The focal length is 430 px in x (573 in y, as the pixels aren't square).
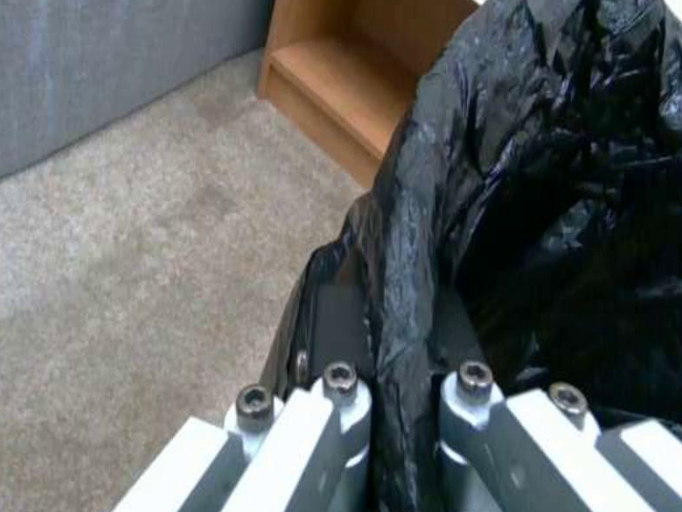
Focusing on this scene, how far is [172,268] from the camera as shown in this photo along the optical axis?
1.617ft

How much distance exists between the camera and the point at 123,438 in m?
0.375

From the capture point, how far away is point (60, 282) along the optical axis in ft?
1.412

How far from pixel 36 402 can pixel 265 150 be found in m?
0.409

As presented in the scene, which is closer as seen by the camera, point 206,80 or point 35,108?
point 35,108

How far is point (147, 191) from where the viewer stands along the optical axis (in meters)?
0.539

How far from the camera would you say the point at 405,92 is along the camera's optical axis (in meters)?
0.830

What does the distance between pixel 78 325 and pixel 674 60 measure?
1.545 ft

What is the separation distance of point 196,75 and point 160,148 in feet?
0.494

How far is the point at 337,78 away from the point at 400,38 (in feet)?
0.723

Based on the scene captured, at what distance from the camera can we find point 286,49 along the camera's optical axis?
2.406ft

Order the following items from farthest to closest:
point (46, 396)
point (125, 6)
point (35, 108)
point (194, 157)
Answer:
point (194, 157) > point (125, 6) > point (35, 108) > point (46, 396)

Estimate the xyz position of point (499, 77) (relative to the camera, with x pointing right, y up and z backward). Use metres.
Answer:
(0.053, 0.045, -0.145)

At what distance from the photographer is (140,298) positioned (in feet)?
1.498

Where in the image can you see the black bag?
(587, 192)

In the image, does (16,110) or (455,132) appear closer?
(455,132)

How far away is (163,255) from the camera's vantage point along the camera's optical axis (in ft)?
1.634

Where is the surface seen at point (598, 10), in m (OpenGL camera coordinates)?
(0.093, 0.067, -0.157)
